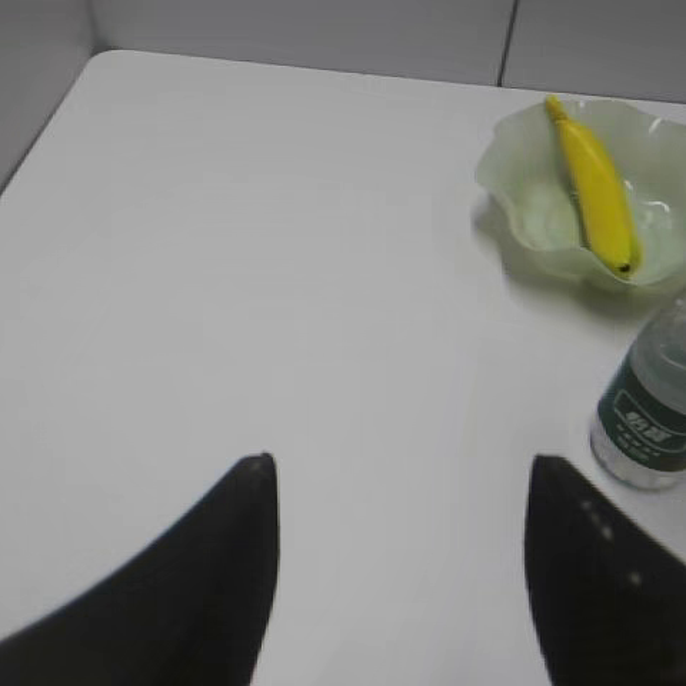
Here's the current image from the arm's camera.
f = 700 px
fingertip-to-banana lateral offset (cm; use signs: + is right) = 14.7
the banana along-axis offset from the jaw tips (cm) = 37.0
